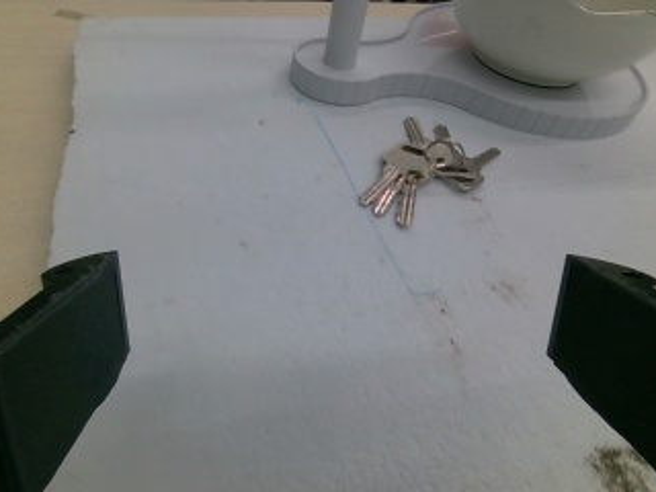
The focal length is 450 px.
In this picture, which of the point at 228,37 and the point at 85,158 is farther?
the point at 228,37

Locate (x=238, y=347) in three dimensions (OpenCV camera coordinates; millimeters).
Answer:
(-32, 36, 156)

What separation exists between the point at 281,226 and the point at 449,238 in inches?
3.10

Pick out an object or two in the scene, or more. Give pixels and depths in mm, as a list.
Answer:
- keys (421, 175): 234 mm

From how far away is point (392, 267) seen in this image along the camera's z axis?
0.194 metres

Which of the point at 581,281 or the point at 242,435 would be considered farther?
the point at 242,435

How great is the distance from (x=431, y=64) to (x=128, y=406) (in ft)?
0.871

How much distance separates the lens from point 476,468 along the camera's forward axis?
0.144 meters

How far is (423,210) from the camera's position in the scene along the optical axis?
0.223 m

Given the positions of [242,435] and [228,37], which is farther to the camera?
[228,37]

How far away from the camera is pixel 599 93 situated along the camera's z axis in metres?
0.310

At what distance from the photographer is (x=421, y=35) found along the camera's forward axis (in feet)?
1.059

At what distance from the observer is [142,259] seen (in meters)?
0.173

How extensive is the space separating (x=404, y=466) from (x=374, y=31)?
28.7 cm

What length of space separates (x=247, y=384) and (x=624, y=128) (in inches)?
11.76

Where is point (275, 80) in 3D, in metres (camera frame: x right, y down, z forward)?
(-0.034, -0.104, 0.279)

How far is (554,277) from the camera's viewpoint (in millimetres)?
208

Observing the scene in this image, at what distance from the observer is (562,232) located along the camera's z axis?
23.0 cm
